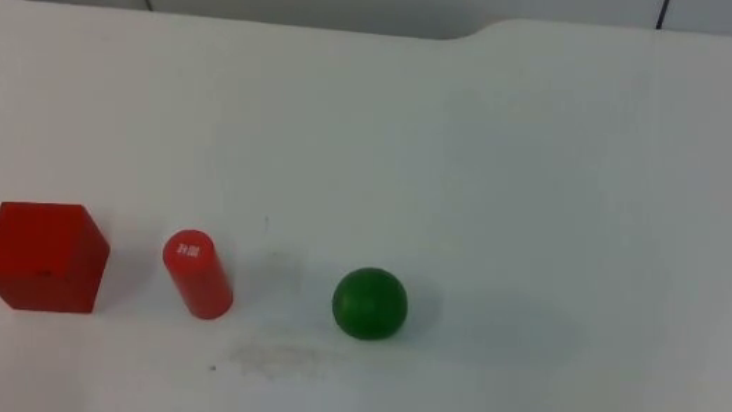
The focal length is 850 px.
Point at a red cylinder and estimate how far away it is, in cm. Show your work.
Pixel: (197, 273)
Opposite edges: (175, 285), (220, 263)
Size in pixels = sqrt((220 - 175)^2 + (285 - 263)^2) = 50 px
Actual size: about 2.8 cm
Depth = focal length * actual size / size in pixels = 850 * 2.8 / 50 = 47.6 cm
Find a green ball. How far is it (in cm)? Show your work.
Pixel: (369, 304)
Opposite edges: (331, 304), (407, 304)
Size in pixels = 407 - 331 = 76 px
Actual size: about 4.4 cm
Depth = focal length * actual size / size in pixels = 850 * 4.4 / 76 = 49.2 cm
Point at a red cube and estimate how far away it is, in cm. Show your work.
Pixel: (44, 257)
Opposite edges: (40, 310), (46, 203)
Size in pixels = sqrt((46 - 40)^2 + (310 - 203)^2) = 107 px
Actual size: about 6.6 cm
Depth = focal length * actual size / size in pixels = 850 * 6.6 / 107 = 52.4 cm
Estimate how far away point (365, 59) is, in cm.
63.7
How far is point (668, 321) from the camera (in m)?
0.526
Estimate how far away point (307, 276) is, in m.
0.543
